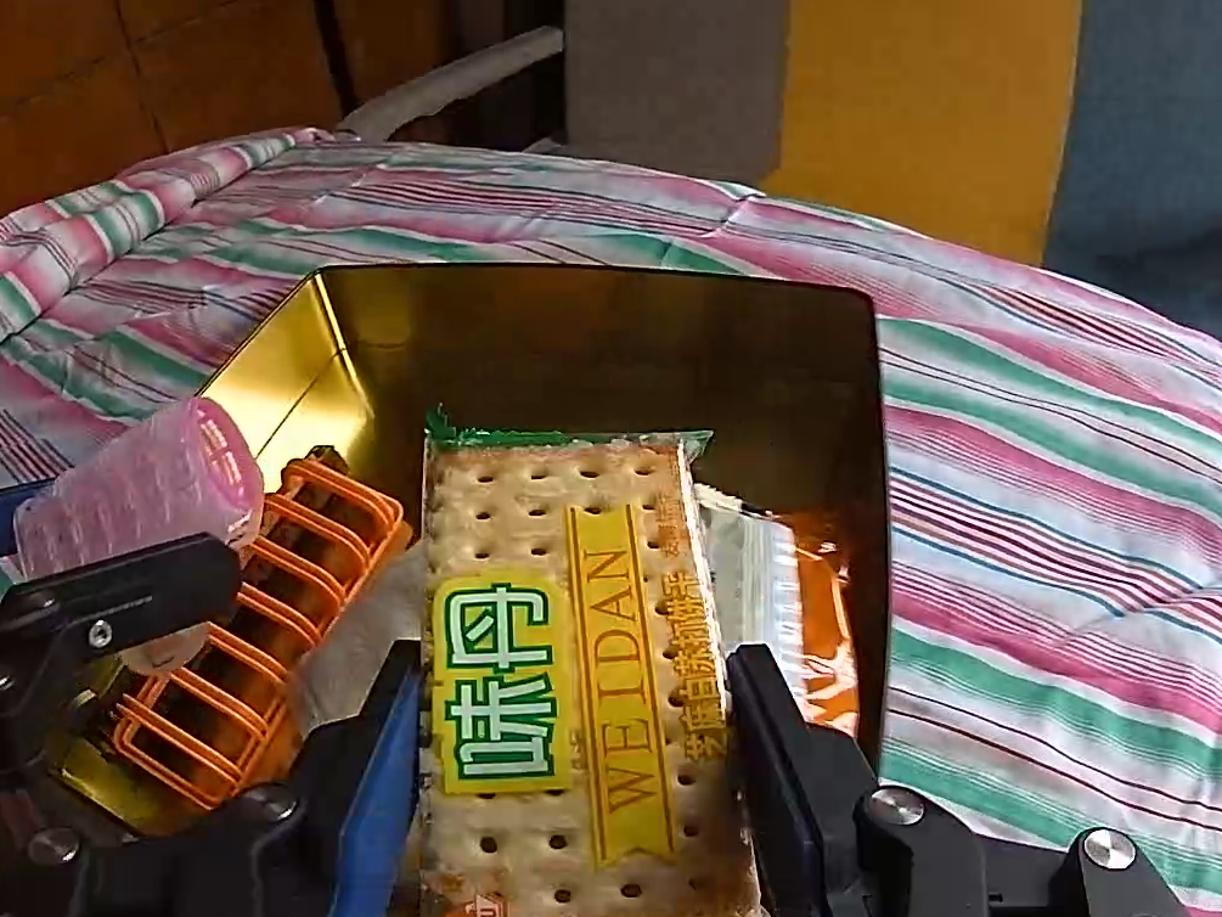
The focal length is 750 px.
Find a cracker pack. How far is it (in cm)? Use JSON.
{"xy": [583, 836], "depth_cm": 9.2}
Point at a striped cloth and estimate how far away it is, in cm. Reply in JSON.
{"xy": [1103, 479], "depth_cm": 27.0}
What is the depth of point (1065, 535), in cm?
25.3
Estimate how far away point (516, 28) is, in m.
1.122
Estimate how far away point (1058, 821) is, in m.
0.176
